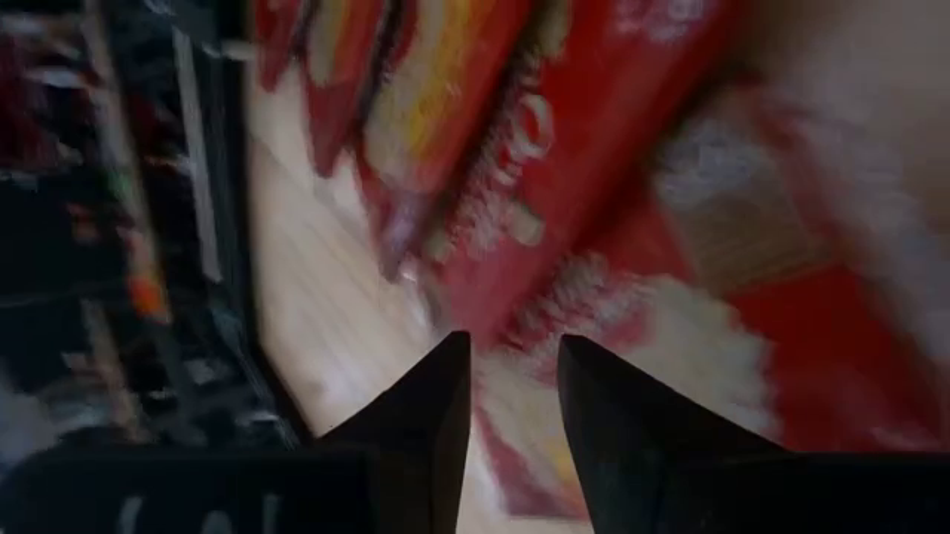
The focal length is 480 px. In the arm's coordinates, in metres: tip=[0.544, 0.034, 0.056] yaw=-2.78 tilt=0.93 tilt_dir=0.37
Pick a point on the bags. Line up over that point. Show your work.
Bags: pixel (594, 178)
Where the gripper would land: (651, 302)
Error right in the image ≈ 0.003 m
Error up in the image ≈ 0.039 m
Image right, in the arm's axes = (cos(yaw), sin(yaw)) = (cos(-2.78), sin(-2.78)) = (-0.935, -0.354)
Image up, in the arm's axes = (-sin(yaw), cos(yaw)) = (0.354, -0.935)
Move = error right · image right + error up · image up = 0.003 · (-0.935, -0.354) + 0.039 · (0.354, -0.935) = (0.011, -0.038) m
Target = tip + move = (0.544, 0.034) + (0.011, -0.038) = (0.555, -0.004) m
Length of the move = √(0.011² + (-0.038)²) = 0.040 m
Lined up before moving (within 0.02 m)? 0.040 ≥ 0.02, so no
